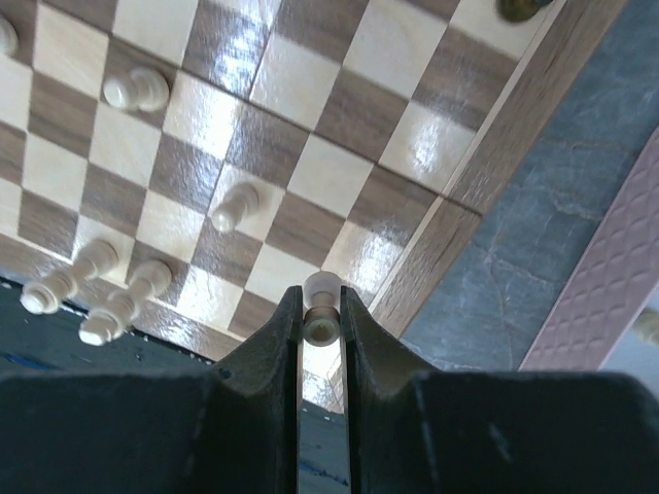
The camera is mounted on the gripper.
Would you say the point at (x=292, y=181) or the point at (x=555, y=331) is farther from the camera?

The point at (x=555, y=331).

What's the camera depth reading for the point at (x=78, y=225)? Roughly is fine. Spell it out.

Eight inches.

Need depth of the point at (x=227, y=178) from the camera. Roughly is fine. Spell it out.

Seven inches.

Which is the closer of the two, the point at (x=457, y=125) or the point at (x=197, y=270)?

The point at (x=457, y=125).

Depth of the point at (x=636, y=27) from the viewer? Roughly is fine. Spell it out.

Six inches.

